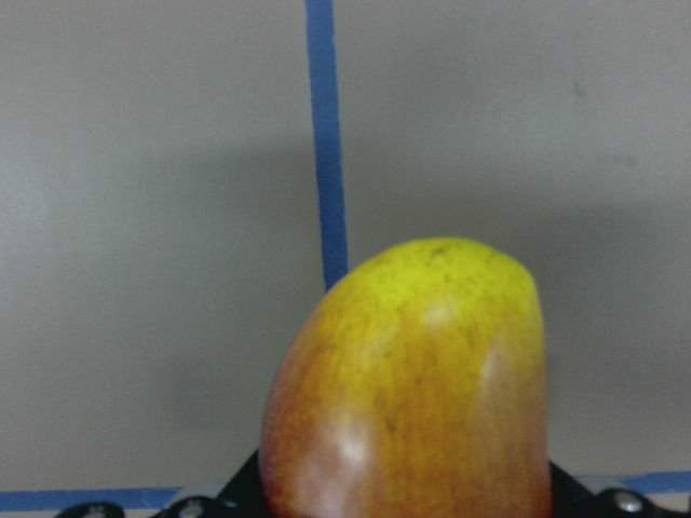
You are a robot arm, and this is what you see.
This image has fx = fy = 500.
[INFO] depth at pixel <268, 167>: 19.2 centimeters
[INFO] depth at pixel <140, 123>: 19.2 centimeters
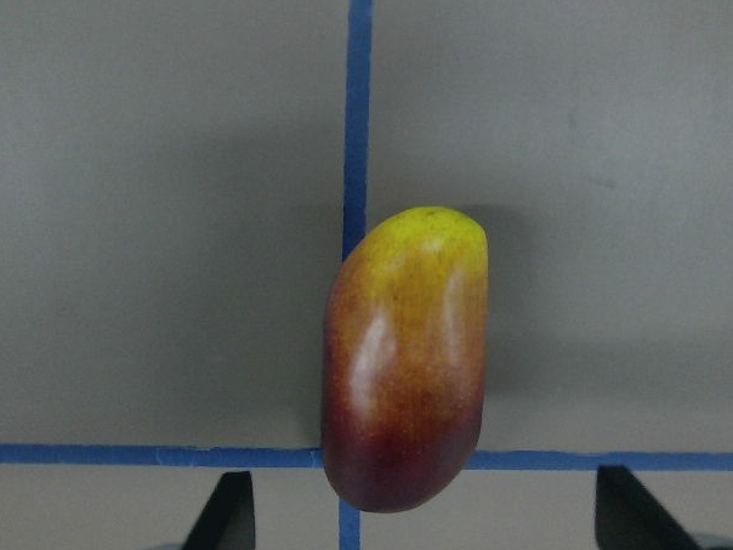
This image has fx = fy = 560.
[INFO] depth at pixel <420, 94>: 22.9 centimeters
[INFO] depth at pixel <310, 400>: 25.3 centimeters
